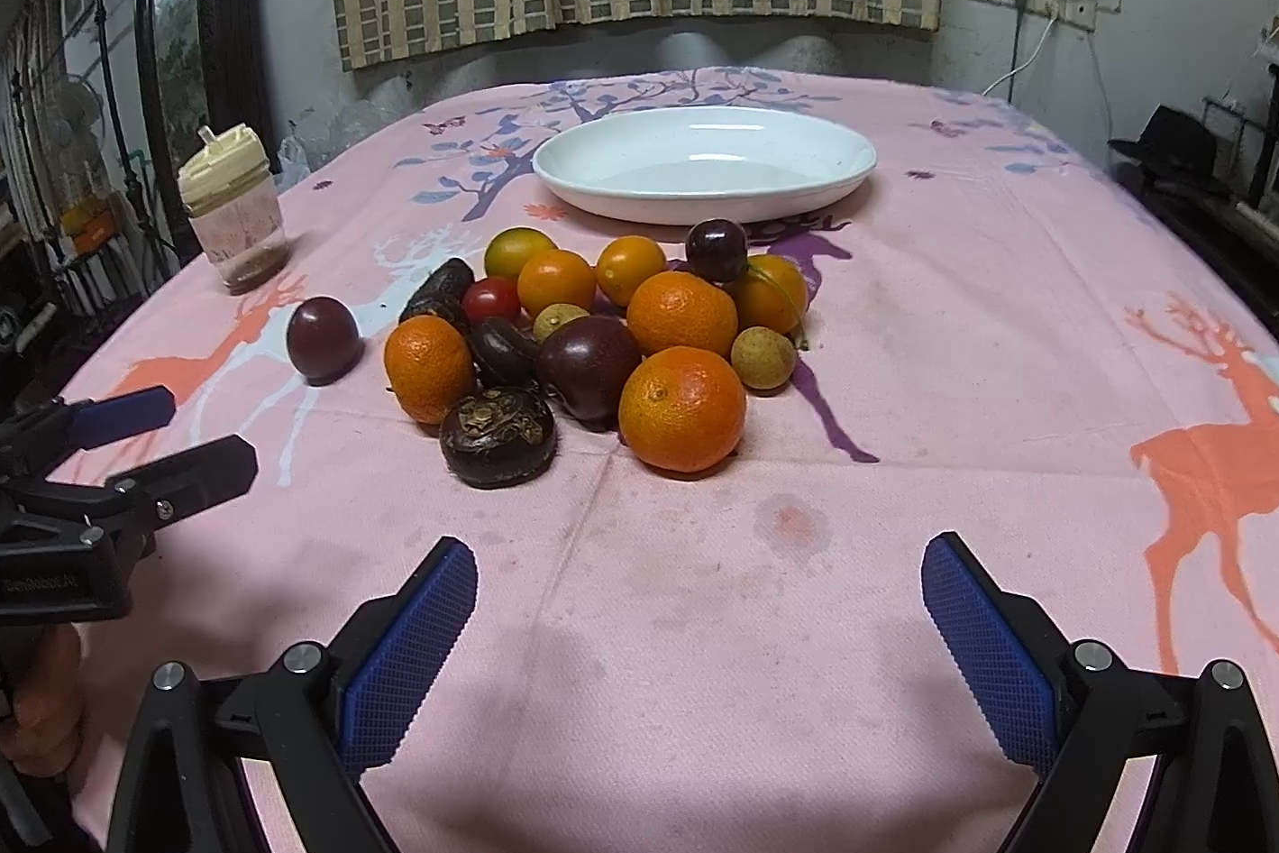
What does the orange at x=680, y=410 measure across?
(A) 0.006 m (B) 0.042 m (C) 0.021 m (D) 0.011 m
-> B
Which sits in front relative to the camera, the orange at x=680, y=410 or the white plate at x=665, y=167?
(A) the orange (B) the white plate
-> A
